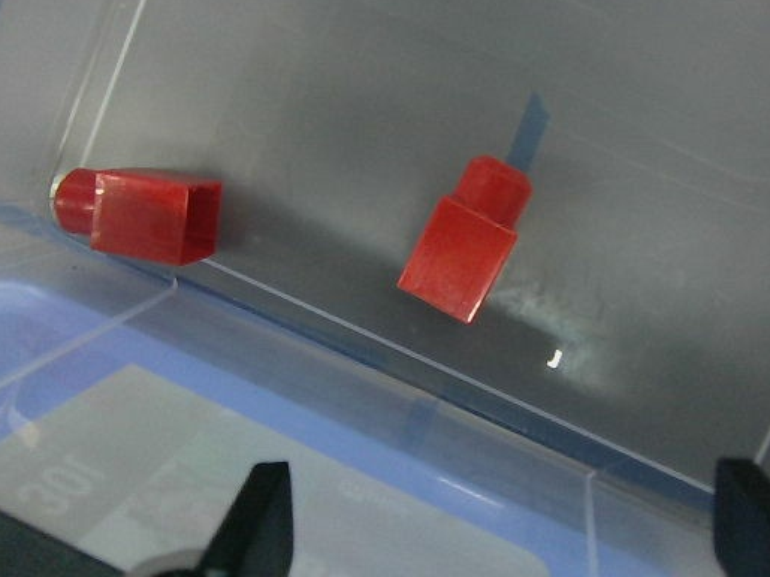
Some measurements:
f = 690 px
Are you pointing at the red block located at (147,214) closely enough that the miss is under 50 mm? Reply YES or NO. -> NO
How much more must the gripper move forward for its fingers to be level with the red block located at (147,214)? -> around 105 mm
